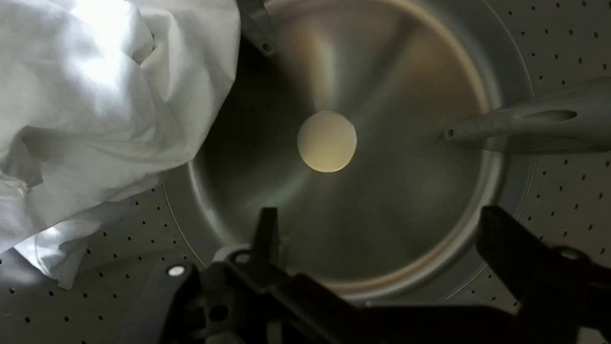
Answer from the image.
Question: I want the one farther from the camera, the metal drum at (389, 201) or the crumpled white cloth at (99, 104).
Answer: metal drum

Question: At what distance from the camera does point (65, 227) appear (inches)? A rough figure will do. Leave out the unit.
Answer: 13

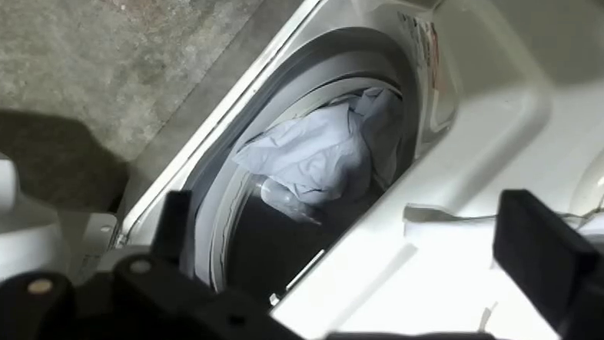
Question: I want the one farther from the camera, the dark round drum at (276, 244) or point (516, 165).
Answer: dark round drum at (276, 244)

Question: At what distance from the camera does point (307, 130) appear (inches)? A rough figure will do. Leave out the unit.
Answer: 38

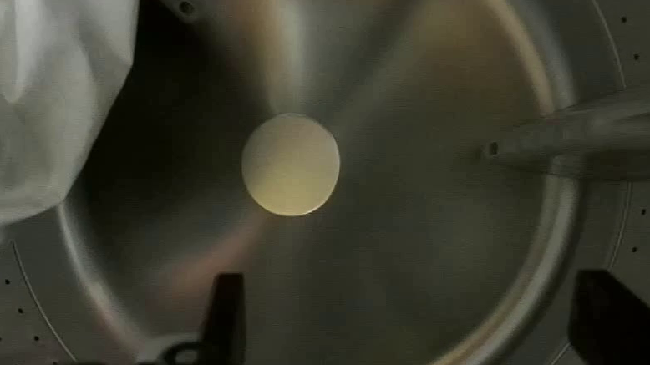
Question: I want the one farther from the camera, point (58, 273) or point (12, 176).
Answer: point (58, 273)

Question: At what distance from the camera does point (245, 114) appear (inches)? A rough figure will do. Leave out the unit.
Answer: 20

